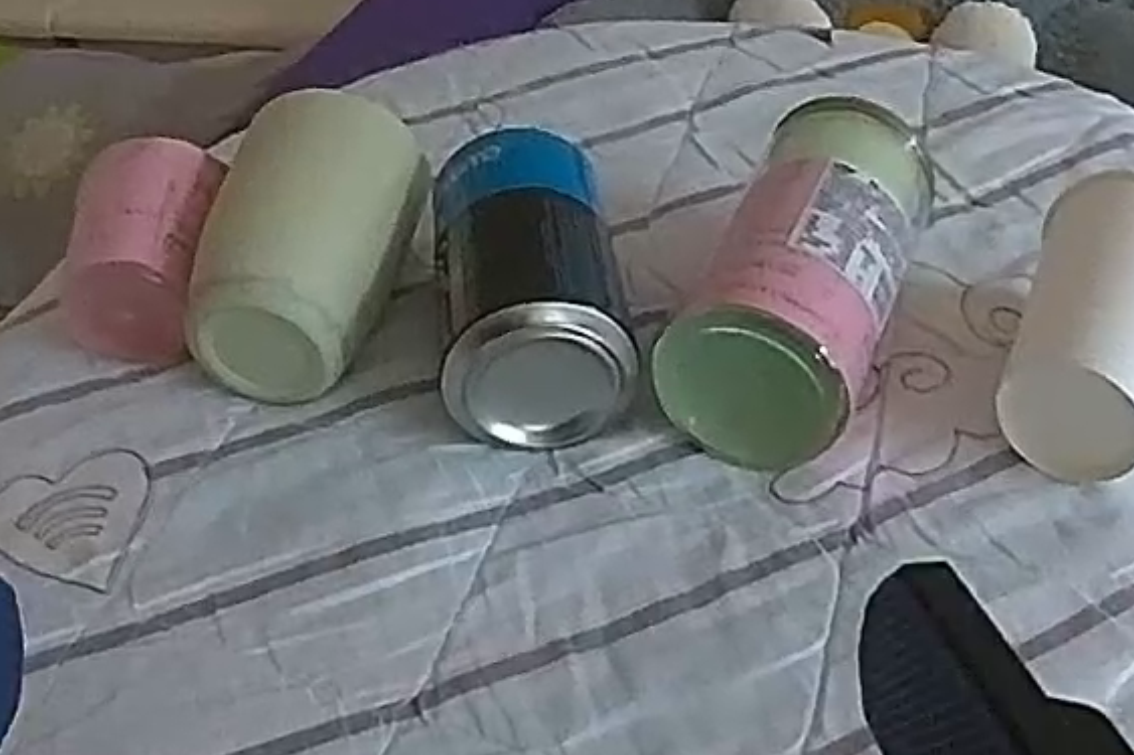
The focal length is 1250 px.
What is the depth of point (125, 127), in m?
1.25
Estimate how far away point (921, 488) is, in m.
0.37
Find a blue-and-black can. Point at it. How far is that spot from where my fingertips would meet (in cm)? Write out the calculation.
Where the fingertips would meet: at (446, 597), depth ≈ 12.9 cm
Blue-and-black can: at (544, 367), depth ≈ 39.4 cm
Ahead = object depth − fingertip depth = 39.4 − 12.9 = 26.5 cm
Right of the fingertips ≈ 3.3 cm
Down from the fingertips ≈ -0.1 cm
Total distance = √(ahead² + right² + down²) = √(26.5² + 3.3² + (-0.1)²) = 26.7 cm
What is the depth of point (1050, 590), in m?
0.33
